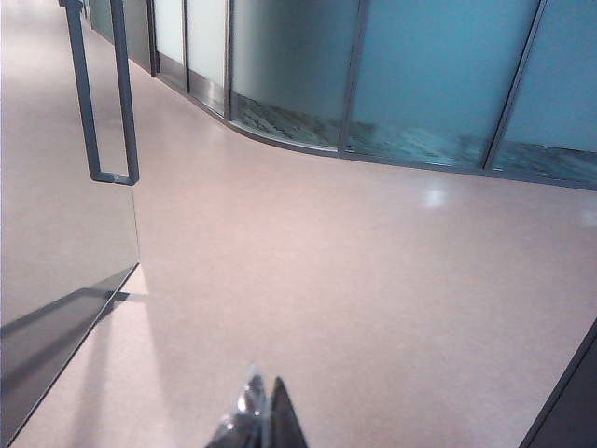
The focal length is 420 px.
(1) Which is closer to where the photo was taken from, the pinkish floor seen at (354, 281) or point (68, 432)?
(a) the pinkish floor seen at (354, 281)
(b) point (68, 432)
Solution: b
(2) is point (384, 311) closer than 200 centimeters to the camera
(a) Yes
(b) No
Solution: a
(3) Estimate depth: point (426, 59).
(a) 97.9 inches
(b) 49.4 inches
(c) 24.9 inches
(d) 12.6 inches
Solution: a
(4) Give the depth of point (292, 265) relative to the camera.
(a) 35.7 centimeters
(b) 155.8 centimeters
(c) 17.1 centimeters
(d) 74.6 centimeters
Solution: b
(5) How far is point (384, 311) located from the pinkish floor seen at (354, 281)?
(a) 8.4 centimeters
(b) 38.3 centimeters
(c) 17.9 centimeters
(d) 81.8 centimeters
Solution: c
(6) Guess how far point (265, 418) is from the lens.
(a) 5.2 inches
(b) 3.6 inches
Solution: b
